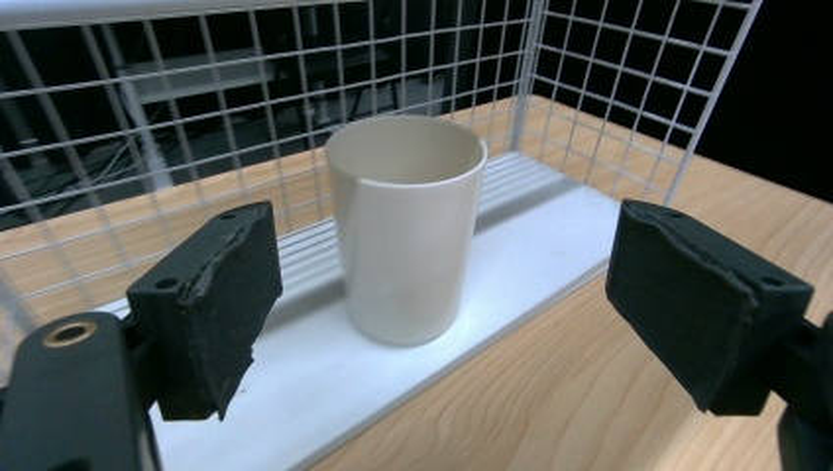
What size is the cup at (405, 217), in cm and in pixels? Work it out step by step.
Real span ≈ 12.3 cm
Opposite edges: (405, 116), (405, 344)
Apparent span = 344 − 116 = 228 px
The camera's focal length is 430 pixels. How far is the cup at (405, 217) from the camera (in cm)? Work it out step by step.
Distance from the camera = focal length × real span ÷ apparent span = 430 × 12.3 ÷ 228 = 23.2 cm
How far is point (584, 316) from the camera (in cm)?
28.2
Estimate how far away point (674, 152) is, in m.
0.506
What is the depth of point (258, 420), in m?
0.201
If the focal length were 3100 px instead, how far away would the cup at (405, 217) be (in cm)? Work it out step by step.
Distance from the camera = focal length × real span ÷ apparent span = 3100 × 12.3 ÷ 228 = 167.2 cm
